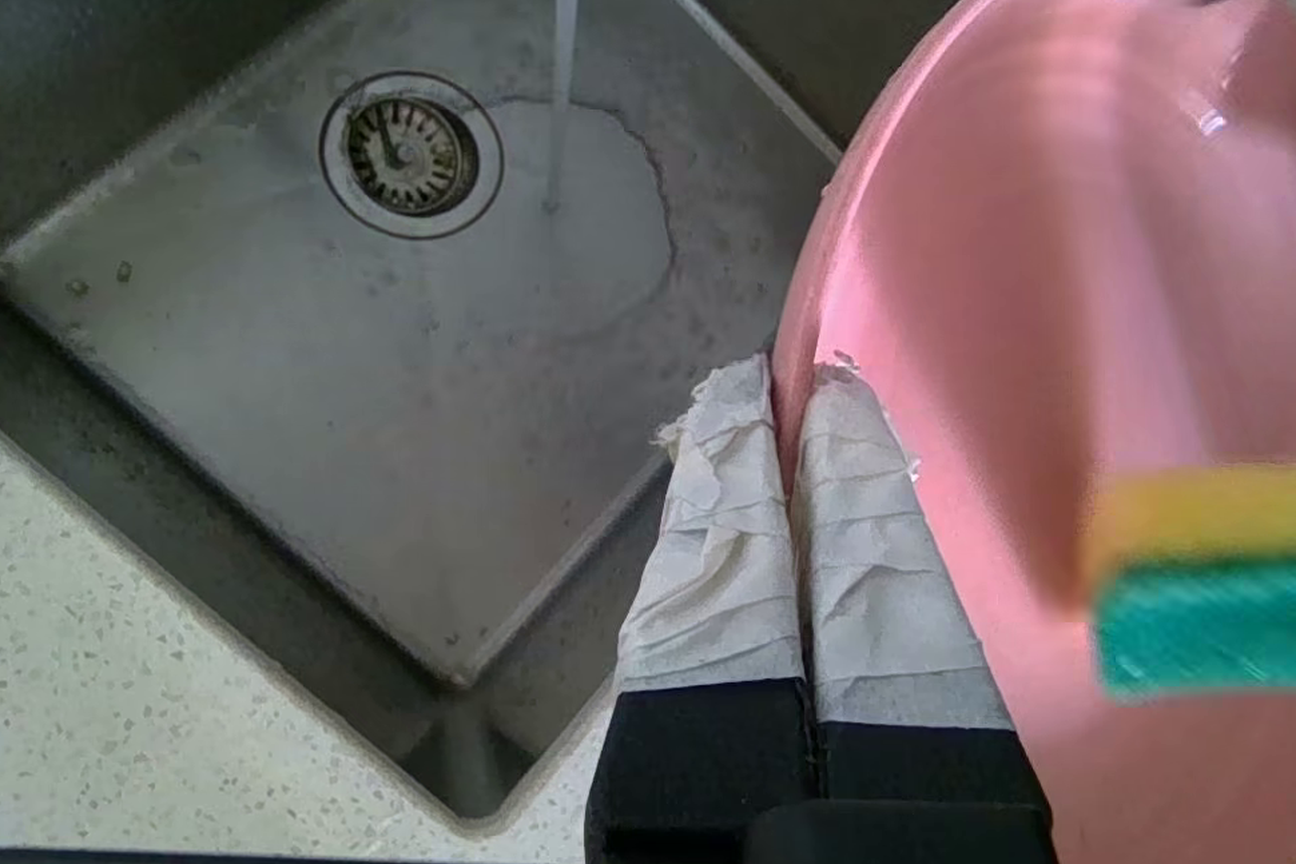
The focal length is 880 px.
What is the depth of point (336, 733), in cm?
32.3
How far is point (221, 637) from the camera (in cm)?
31.8
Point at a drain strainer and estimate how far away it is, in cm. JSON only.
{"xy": [412, 150], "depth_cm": 59.5}
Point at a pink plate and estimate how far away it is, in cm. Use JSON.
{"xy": [1089, 301], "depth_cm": 18.2}
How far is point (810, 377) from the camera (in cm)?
11.9
